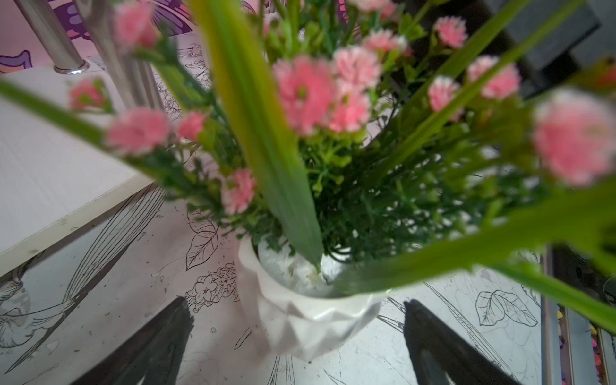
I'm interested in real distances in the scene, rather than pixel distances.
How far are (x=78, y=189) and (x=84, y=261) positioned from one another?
0.073m

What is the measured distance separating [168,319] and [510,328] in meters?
0.299

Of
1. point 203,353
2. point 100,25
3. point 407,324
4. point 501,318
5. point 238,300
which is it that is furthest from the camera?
point 501,318

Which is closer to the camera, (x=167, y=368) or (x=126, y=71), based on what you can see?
(x=167, y=368)

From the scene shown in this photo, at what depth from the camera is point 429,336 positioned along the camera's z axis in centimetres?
8.1

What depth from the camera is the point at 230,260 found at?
20.8cm

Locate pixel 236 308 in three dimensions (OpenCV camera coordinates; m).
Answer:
(-0.053, 0.097, 0.185)

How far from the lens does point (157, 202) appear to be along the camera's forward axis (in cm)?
23.1

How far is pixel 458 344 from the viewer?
7.0cm

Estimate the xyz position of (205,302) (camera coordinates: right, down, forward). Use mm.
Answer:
(-80, 92, 185)

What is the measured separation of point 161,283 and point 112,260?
0.165ft

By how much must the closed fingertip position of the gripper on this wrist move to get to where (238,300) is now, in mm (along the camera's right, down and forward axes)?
(-53, 41, 94)

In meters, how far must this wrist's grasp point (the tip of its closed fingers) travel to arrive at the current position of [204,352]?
0.121

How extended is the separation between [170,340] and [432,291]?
237mm

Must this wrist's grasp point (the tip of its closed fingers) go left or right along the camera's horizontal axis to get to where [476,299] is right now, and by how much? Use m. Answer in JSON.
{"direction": "right", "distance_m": 0.183}

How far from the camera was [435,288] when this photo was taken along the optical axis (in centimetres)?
22.2

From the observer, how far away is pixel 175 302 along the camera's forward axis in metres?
0.083

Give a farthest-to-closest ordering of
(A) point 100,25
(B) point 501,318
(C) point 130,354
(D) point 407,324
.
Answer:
(B) point 501,318 → (A) point 100,25 → (D) point 407,324 → (C) point 130,354

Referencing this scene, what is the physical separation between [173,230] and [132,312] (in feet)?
0.226

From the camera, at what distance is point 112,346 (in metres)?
0.160

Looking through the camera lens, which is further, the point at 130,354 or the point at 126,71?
the point at 126,71

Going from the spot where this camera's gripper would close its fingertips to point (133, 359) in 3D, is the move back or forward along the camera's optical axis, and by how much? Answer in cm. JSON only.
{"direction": "back", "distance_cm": 3.6}

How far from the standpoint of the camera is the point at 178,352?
3.24 inches

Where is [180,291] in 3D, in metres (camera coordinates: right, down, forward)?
(-0.102, 0.084, 0.187)

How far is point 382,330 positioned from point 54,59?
0.411 m

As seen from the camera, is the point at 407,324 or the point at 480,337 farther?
the point at 480,337

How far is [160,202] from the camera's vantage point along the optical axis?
0.231m
